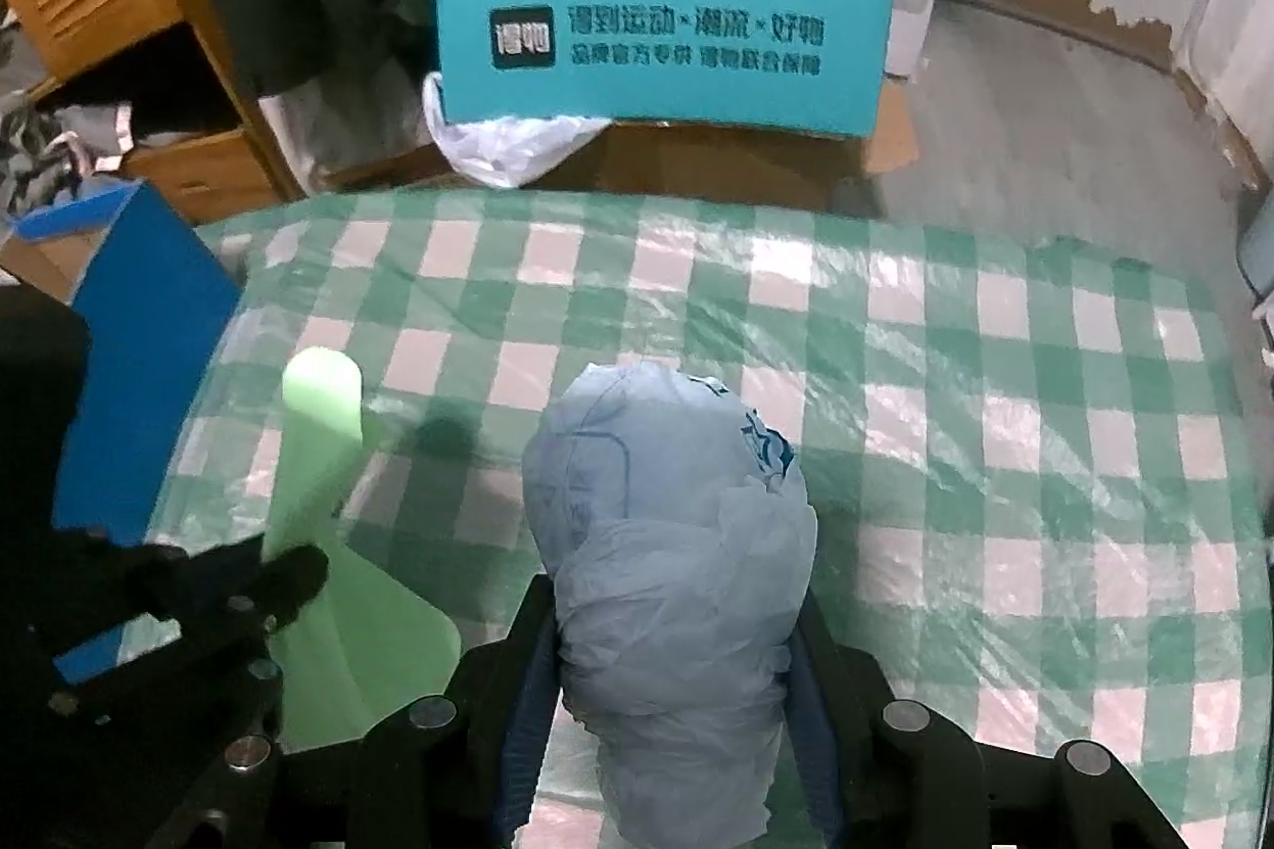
- How wide should I open the fingers to get around the object located at x=676, y=554 (mm)? A rough figure will do. Spell it out.
- Forty-three millimetres.
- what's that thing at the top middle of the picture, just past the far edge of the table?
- it's a teal box with chinese writing on it.
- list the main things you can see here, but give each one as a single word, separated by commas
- tablecloth, bag, scraper, boxes, grippers, cabinet, floor
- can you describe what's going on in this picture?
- a black gripper is holding a bundled-up pale plastic bag over a table with a green and white checked cover. another dark gripper on the left is holding a light green tool with a wide flat end. around the table there are a blue box, a teal box with chinese writing, and some wooden furniture.
